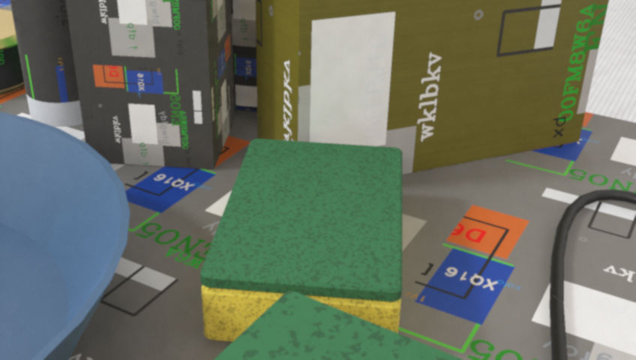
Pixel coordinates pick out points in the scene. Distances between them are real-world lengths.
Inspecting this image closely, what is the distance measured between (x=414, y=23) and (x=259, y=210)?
0.400ft

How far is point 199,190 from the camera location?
0.39 meters

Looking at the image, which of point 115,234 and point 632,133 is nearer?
point 115,234

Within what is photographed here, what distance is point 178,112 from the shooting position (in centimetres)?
39.1

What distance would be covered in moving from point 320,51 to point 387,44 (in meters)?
0.03

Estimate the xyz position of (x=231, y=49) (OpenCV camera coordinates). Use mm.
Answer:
(-49, -74, 435)

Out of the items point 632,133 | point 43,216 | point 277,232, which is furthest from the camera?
point 632,133

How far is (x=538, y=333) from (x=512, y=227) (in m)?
0.07

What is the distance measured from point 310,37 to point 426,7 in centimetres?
5.9

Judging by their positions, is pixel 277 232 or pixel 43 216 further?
pixel 43 216

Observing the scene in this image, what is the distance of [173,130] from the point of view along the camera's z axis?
39.6 cm

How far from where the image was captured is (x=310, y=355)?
0.23m

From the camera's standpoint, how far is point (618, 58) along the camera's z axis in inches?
96.10

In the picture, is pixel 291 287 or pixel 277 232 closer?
pixel 291 287

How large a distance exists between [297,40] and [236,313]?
131 millimetres

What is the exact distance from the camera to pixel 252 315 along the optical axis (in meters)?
0.28

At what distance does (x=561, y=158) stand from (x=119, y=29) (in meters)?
0.24

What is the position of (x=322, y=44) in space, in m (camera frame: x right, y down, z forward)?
(0.002, -0.062, 0.351)

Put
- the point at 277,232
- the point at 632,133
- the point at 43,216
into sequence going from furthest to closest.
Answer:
the point at 632,133 > the point at 43,216 > the point at 277,232

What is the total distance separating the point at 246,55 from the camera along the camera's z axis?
0.45 m

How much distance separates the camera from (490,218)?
371 mm

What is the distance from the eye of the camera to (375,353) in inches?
9.01

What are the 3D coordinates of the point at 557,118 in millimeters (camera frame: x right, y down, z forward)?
(134, -34, 430)
